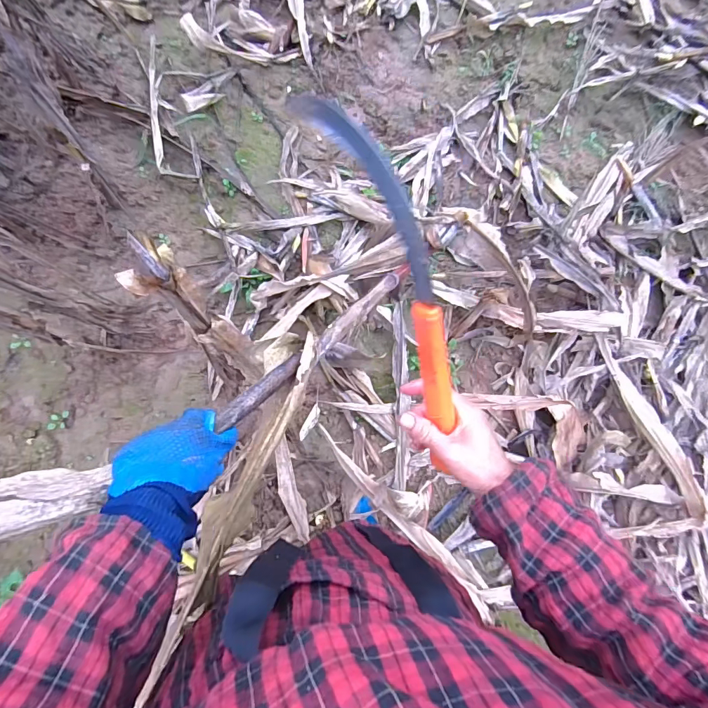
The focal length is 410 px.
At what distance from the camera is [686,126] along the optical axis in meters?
1.573

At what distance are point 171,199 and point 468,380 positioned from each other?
1.161 m

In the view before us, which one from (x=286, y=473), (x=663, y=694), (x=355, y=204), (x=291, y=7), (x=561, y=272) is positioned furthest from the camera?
(x=291, y=7)

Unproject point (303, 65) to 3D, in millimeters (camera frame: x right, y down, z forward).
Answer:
(-192, -1086, 1542)

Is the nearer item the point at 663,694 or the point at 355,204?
the point at 663,694

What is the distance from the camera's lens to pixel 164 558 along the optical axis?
11.54 inches

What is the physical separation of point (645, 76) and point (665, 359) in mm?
1103

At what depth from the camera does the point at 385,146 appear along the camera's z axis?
4.830 ft

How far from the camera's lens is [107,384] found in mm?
1219

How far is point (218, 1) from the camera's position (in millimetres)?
1588

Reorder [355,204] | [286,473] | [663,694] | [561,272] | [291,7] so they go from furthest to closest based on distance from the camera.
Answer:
[291,7]
[355,204]
[561,272]
[286,473]
[663,694]

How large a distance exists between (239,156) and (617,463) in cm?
157.1

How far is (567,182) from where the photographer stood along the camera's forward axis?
1494 mm

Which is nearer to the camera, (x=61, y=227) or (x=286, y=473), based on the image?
(x=286, y=473)

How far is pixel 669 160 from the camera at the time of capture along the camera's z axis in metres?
1.479

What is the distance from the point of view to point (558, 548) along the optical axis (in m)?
0.318

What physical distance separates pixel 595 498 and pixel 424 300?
995 millimetres

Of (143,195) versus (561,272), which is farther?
(143,195)

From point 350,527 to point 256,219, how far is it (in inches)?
42.33

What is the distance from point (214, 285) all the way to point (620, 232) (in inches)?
52.82

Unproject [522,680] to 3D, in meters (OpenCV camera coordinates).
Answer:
(0.083, 0.162, 0.202)

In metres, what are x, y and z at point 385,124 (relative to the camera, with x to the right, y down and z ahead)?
(0.114, -0.838, 1.497)

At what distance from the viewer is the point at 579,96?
154.4 centimetres
